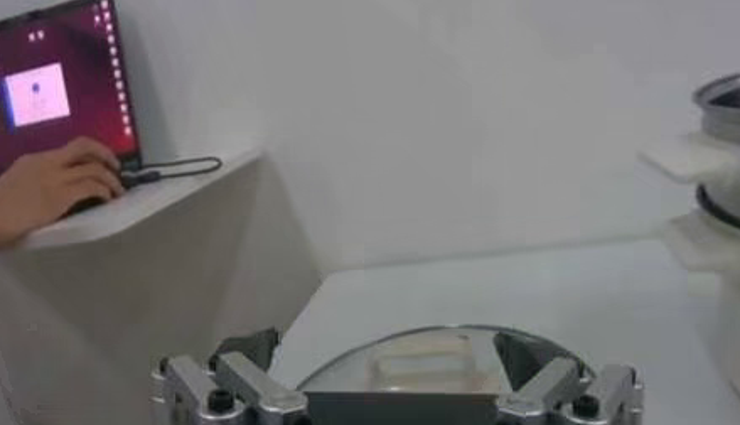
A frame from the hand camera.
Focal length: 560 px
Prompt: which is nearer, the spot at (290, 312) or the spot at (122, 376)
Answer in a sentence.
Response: When the spot at (290, 312) and the spot at (122, 376) are compared by distance to the camera, the closer is the spot at (290, 312).

